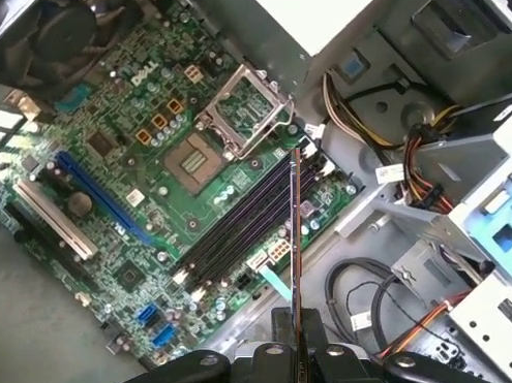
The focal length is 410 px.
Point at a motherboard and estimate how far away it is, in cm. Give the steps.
Pixel: (148, 195)
Opposite edges: (64, 284), (272, 84)
Size in pixels = √((272 − 64)² + (284 − 84)²) = 289 px
Real size ≈ 24.8 cm
Distance = focal length × real size / size in pixels = 410 × 24.8 / 289 = 35.2 cm
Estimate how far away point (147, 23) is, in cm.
34.4
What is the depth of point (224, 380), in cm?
10.5
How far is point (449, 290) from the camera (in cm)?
31.3
